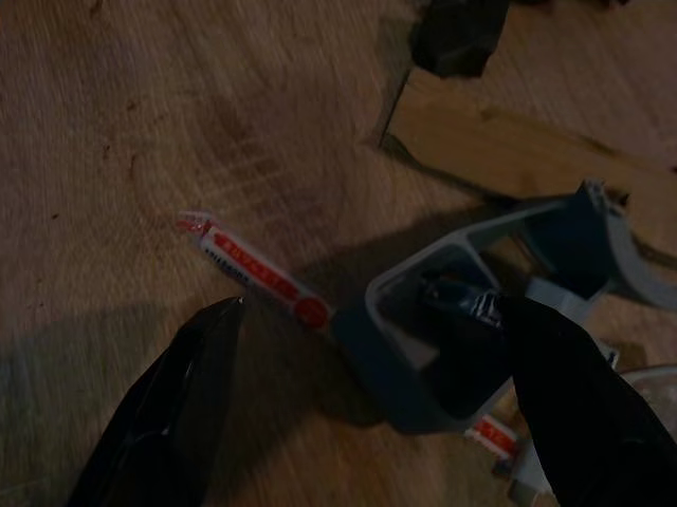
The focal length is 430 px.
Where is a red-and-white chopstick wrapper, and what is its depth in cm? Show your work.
Pixel: (236, 258)
Opposite edges: (243, 283), (263, 257)
Span in the image = sqrt((263 - 243)^2 + (283 - 257)^2) = 33 px
Physical span ≈ 1.1 cm
Distance from the camera = focal length * physical span / span in the image = 430 * 1.1 / 33 = 14.3 cm
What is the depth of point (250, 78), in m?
0.17
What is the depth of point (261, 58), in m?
0.18
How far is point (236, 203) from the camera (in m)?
0.15
